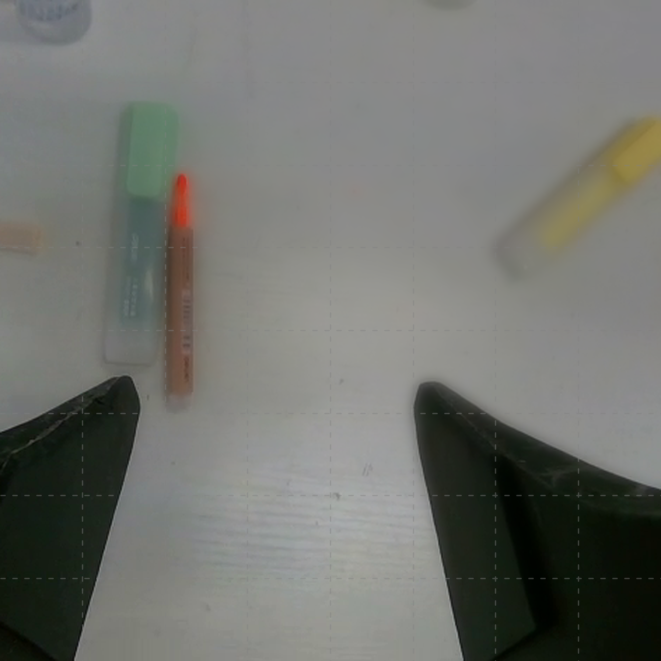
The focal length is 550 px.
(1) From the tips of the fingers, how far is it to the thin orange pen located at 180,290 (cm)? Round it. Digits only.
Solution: 11
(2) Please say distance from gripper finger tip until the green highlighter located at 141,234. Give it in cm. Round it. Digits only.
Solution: 13
